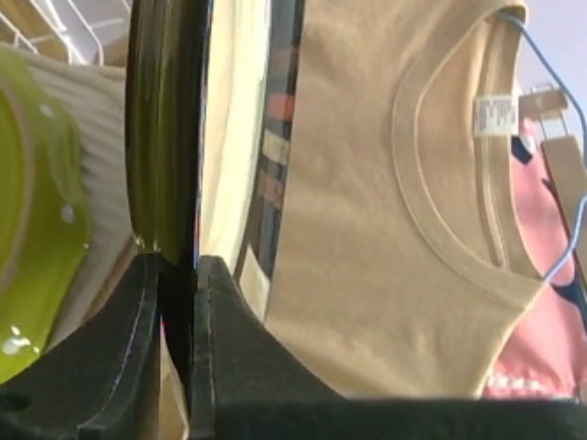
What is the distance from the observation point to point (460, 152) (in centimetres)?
53.1

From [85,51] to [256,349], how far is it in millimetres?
610

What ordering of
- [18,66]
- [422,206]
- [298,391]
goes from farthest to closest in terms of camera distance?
[422,206] → [18,66] → [298,391]

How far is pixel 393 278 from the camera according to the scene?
1.737 feet

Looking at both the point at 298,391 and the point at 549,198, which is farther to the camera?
the point at 549,198

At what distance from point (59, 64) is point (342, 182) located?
27.1cm

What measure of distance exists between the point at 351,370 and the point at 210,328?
1.451 ft

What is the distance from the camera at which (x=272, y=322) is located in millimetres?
543

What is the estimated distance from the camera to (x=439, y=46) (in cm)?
53.4

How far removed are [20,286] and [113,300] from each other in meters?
0.147

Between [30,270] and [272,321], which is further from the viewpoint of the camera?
[272,321]

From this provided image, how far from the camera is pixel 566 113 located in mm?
599

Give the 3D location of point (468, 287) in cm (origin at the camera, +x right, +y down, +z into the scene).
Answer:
(12.4, 4.8, 51.9)

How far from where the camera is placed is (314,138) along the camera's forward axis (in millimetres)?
543

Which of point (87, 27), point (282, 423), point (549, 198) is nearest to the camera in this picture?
point (282, 423)

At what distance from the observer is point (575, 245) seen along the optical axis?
0.560 m

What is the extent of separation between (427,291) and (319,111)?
15.8 cm

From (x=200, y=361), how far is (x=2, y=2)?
55.6cm

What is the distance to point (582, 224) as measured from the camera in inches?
22.25

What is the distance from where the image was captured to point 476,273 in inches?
20.34

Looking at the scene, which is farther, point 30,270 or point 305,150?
point 305,150

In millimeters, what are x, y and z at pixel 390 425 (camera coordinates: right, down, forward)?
(4, 10, 34)

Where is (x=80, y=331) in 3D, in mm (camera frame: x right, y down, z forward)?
(-30, 16, 96)
